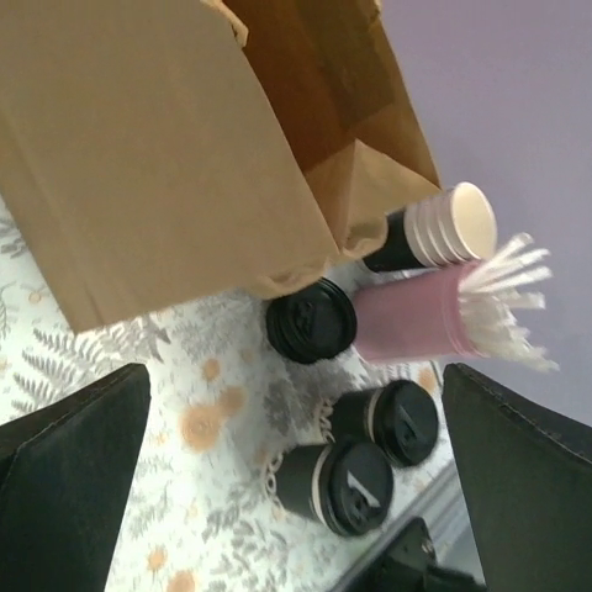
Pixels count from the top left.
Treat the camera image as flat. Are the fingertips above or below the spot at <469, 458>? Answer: Above.
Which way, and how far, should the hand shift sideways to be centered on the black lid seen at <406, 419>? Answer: Right by 10cm.
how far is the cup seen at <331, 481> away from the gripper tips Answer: 34cm.
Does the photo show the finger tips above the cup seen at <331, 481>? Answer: Yes.
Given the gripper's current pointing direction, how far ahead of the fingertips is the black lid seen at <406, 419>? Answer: 17cm.
